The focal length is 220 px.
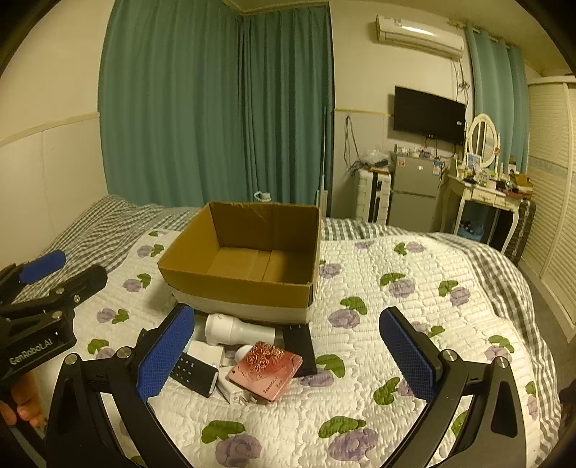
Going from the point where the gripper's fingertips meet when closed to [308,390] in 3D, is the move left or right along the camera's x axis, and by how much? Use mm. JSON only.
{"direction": "right", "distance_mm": 24}

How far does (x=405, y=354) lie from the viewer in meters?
0.075

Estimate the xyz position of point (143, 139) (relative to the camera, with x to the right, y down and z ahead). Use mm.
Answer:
(-853, -603, 1011)

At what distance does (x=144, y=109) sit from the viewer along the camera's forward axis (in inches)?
37.07

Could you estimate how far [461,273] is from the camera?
1.067 feet

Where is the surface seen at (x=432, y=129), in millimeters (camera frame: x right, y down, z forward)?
(1310, -1016, 1503)

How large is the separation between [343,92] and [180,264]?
210.1 centimetres

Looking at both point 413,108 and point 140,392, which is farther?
point 413,108

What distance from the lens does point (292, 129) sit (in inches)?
78.90

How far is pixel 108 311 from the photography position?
0.968 ft

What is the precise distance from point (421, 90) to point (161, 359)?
2.343 metres

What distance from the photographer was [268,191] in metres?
2.378

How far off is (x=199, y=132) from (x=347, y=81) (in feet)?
4.627

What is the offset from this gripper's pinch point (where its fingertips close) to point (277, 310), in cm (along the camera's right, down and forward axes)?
(-1.4, 5.1, 14.8)

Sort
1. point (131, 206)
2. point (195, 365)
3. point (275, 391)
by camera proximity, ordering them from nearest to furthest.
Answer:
point (275, 391) < point (195, 365) < point (131, 206)

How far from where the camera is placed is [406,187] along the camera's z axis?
60.40 inches

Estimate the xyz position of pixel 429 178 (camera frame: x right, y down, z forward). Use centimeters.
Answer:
(113.2, -50.2, 145.9)

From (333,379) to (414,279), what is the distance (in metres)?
0.227

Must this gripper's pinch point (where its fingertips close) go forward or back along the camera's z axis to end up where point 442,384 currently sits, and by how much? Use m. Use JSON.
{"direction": "back", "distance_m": 0.081}

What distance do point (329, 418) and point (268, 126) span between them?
2.339 m

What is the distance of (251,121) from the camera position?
204.3 centimetres

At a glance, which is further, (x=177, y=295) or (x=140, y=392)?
(x=177, y=295)

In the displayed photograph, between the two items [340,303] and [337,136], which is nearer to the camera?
[340,303]

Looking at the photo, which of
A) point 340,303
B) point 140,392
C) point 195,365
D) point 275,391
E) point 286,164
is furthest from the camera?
point 286,164

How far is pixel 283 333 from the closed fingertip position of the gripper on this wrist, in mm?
182

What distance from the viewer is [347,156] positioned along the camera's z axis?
1942 millimetres

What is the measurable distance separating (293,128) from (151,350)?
2255 mm
